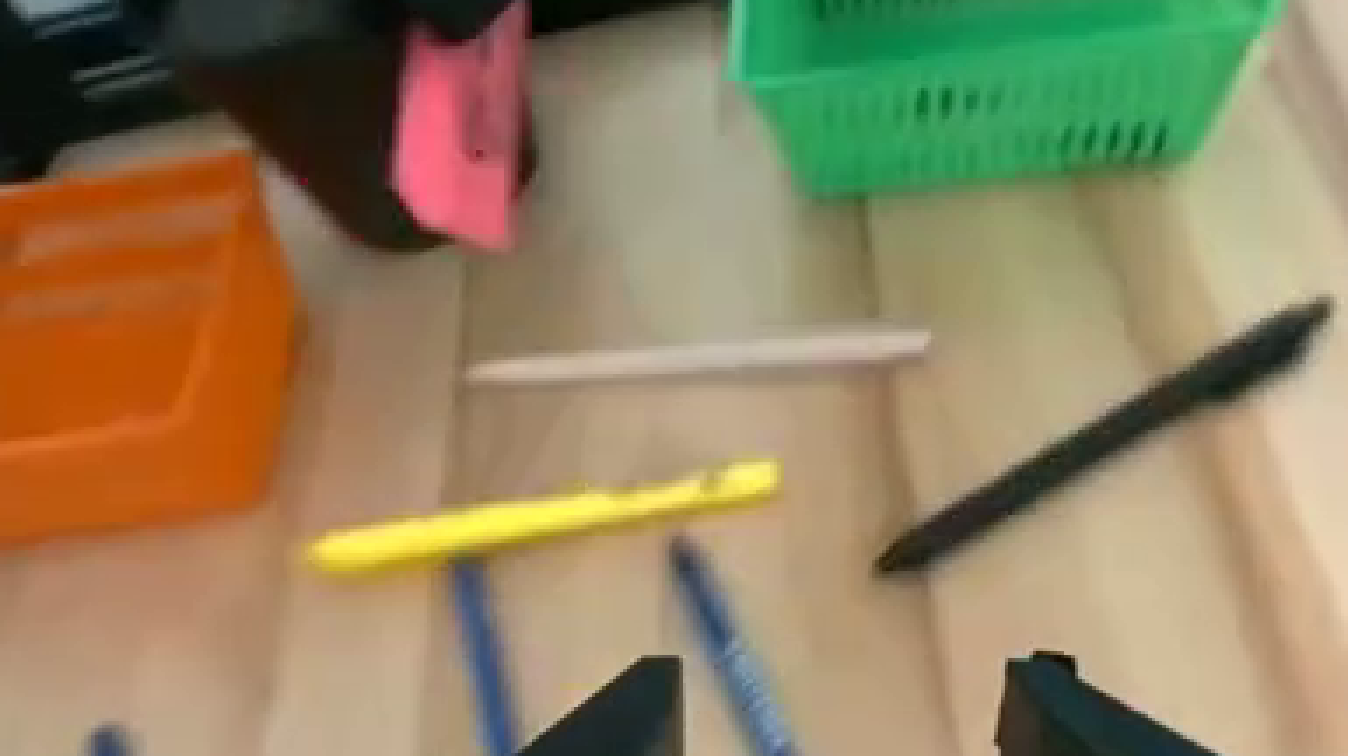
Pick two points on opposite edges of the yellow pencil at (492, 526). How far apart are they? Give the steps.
True size ≈ 13.7 cm
Endpoints: (310, 559), (779, 475)
Size in pixels = sqrt((779 - 310)^2 + (559 - 475)^2) = 476 px
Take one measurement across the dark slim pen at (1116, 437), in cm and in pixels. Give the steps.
True size ≈ 14.1 cm
Endpoints: (883, 572), (1329, 315)
Size in pixels = sqrt((1329 - 883)^2 + (572 - 315)^2) = 515 px
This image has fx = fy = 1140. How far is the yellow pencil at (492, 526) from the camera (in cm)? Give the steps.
Distance = focal length * true size / size in pixels = 1140 * 13.7 / 476 = 32.8 cm
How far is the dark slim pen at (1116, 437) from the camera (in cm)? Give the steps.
Distance = focal length * true size / size in pixels = 1140 * 14.1 / 515 = 31.2 cm
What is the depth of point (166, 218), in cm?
38.1
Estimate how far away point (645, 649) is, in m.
0.300
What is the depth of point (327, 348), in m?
0.388
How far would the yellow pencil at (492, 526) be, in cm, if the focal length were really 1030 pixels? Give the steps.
Distance = focal length * true size / size in pixels = 1030 * 13.7 / 476 = 29.6 cm
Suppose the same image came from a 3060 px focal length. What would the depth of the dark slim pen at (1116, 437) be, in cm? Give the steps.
Distance = focal length * true size / size in pixels = 3060 * 14.1 / 515 = 83.8 cm
